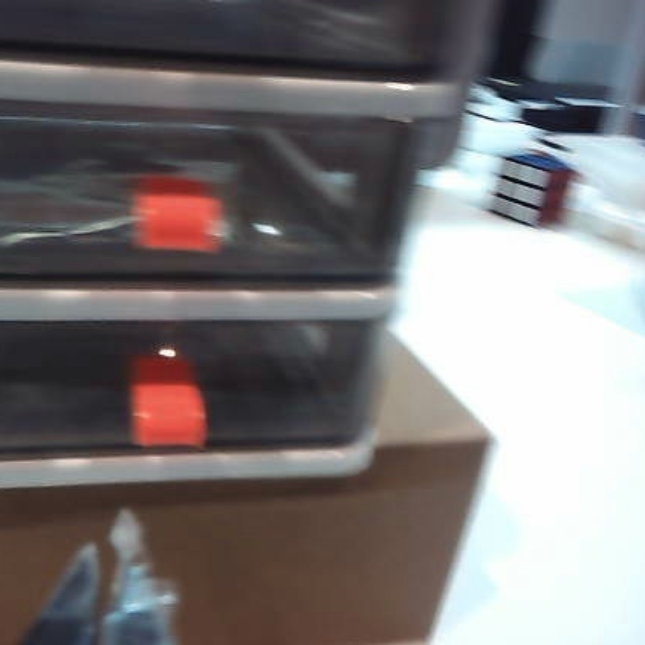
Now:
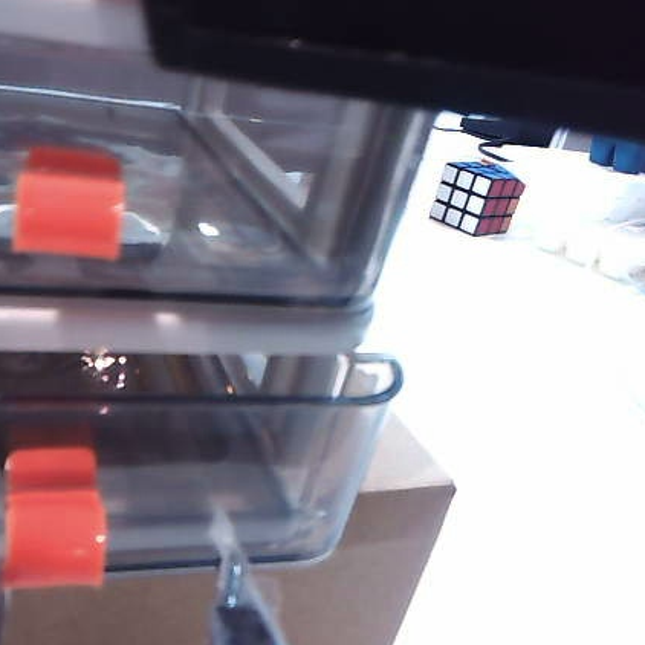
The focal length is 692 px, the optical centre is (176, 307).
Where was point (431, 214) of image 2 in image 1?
[492, 208]
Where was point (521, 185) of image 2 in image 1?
[575, 174]
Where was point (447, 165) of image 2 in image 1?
[505, 160]
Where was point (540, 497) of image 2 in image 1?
[594, 466]
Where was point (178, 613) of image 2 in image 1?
[264, 547]
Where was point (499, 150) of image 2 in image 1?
[555, 140]
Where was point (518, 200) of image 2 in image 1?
[573, 189]
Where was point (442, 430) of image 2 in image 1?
[499, 408]
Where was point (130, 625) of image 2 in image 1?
[226, 557]
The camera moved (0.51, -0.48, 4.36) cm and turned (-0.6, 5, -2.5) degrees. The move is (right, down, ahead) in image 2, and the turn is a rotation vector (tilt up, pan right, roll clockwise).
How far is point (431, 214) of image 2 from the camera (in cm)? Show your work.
In image 1: (492, 208)
Lens distortion: small
Corrected for the turn = (492, 208) rotated by (0.6, -5, 2.5) degrees = (426, 216)
Disparity in x = 426 − 431 = -5 px, too small to triangulate
Depth ≈ 74.3 cm
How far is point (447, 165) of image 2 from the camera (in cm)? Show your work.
In image 1: (505, 160)
Lens distortion: small
Corrected for the turn = (505, 160) rotated by (0.6, -5, 2.5) degrees = (440, 171)
Disparity in x = 440 − 447 = -7 px, too small to triangulate
Depth ≈ 72.3 cm
